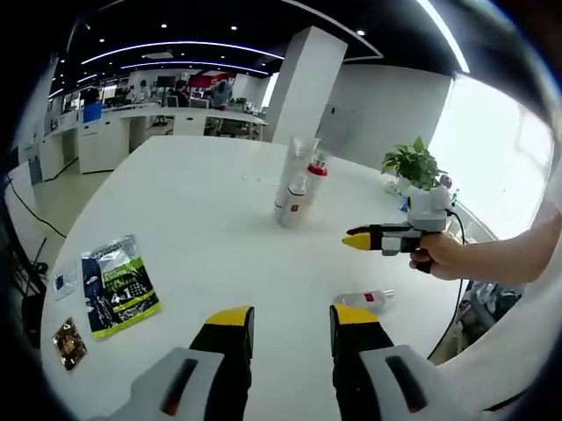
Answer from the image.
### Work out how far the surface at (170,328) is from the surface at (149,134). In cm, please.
Approximately 445 centimeters

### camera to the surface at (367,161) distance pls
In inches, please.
Approximately 103 inches

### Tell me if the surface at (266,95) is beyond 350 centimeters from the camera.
Yes

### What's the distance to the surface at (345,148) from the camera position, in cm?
Approximately 296 centimeters

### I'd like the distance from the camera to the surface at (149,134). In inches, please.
Approximately 112 inches

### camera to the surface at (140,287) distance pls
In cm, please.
Approximately 18 centimeters

